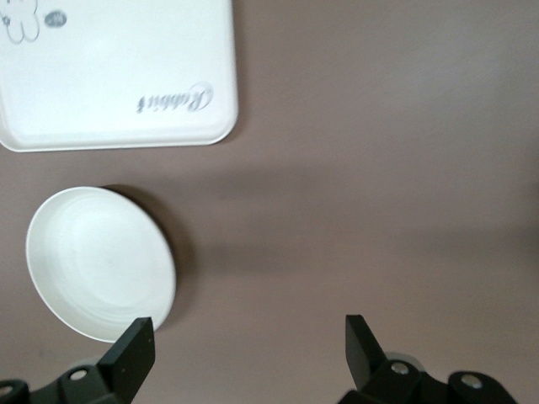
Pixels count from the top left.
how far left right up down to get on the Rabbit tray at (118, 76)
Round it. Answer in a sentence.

Move the gripper 0.15m left and 0.17m up.

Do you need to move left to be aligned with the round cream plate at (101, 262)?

yes

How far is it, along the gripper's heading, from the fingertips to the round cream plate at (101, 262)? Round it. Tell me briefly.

0.23m more.

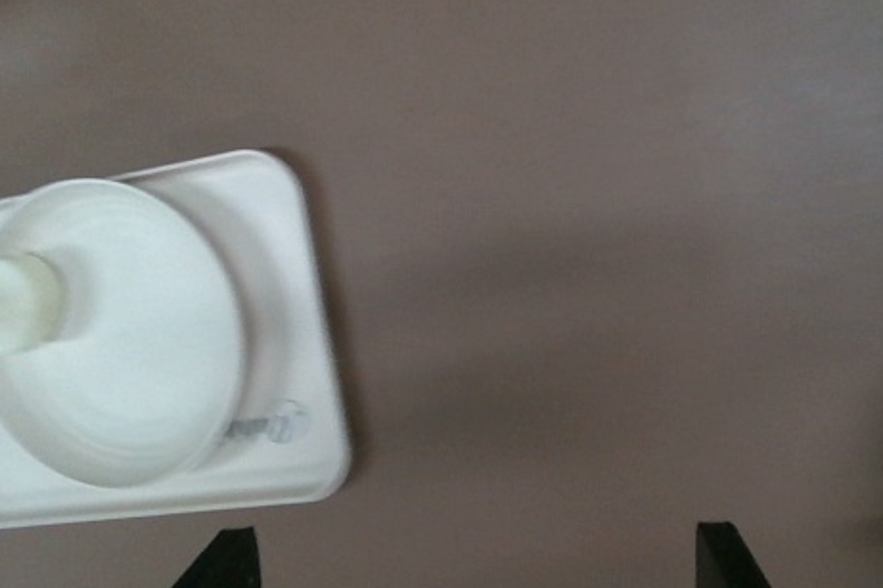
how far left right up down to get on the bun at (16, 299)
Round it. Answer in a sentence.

Move the gripper 0.30m left and 0.01m up.

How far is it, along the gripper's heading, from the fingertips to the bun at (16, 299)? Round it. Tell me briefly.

0.30m more.

